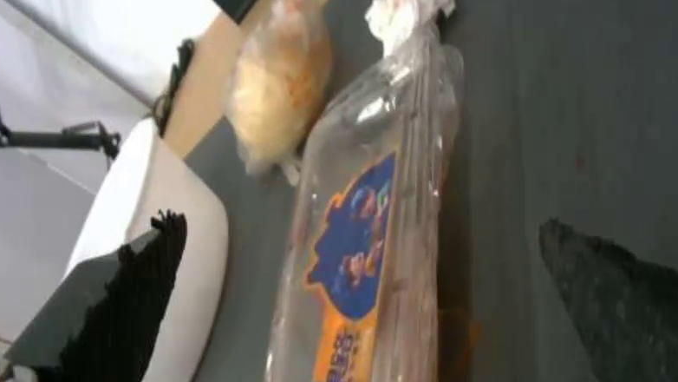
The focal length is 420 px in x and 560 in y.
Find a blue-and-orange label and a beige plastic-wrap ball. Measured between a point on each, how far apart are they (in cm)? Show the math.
Blue-and-orange label: pixel (349, 247), depth ≈ 20.5 cm
Beige plastic-wrap ball: pixel (280, 78), depth ≈ 30.9 cm
Offset in the image plane ≈ 10.1 cm
Depth offset = 30.9 − 20.5 = 10.4 cm
Distance = √(offset in the image plane² + depth offset²) = √(10.1² + 10.4²) = 14.5 cm
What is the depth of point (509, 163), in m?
0.19
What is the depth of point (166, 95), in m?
0.84
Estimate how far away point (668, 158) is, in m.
0.14
